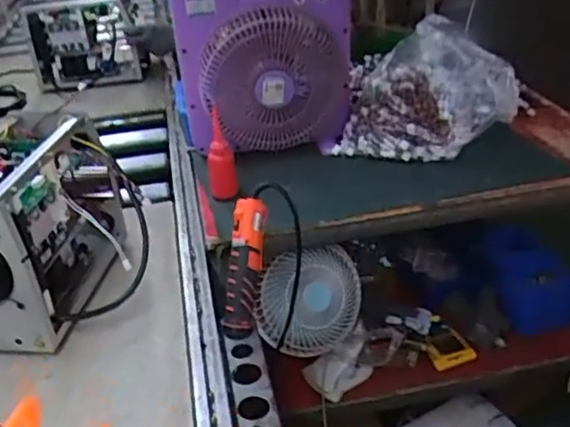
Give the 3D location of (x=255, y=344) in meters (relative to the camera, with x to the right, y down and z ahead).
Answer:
(-0.041, 0.181, 0.896)

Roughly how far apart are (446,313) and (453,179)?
0.50m

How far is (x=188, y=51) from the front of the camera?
1.19 m

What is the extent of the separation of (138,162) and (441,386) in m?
0.81

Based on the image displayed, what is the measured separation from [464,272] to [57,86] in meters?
1.25

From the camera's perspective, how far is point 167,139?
5.155 ft

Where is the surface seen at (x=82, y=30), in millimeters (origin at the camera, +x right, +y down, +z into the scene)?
(-585, -529, 1861)

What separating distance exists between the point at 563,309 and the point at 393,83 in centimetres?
65.0

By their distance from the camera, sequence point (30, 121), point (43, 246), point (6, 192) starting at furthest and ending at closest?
point (30, 121) > point (43, 246) > point (6, 192)

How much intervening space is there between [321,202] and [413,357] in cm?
40.0

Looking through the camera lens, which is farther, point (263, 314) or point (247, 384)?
point (263, 314)

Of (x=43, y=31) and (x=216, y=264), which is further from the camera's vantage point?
(x=43, y=31)

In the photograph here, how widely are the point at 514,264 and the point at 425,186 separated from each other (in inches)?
17.15

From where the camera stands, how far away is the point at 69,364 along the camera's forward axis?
84.7cm

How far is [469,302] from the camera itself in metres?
1.53

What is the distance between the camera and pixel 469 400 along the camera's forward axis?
1.43 meters

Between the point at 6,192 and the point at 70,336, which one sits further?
the point at 70,336

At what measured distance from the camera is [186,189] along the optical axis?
1.28 m

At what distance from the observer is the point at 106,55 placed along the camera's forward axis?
1.87 metres

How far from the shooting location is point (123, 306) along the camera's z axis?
37.23 inches

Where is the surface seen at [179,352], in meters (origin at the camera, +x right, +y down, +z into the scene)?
(-0.142, 0.187, 0.870)

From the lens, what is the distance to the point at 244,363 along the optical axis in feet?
2.87

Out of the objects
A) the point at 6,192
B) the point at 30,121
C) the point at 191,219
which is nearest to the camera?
the point at 6,192
